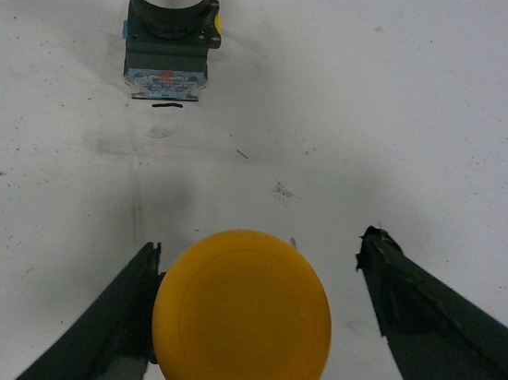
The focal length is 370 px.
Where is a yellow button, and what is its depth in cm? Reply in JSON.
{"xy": [243, 314], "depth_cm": 7.4}
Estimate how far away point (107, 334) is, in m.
0.07
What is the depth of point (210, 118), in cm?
17.9
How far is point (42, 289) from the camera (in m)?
0.14
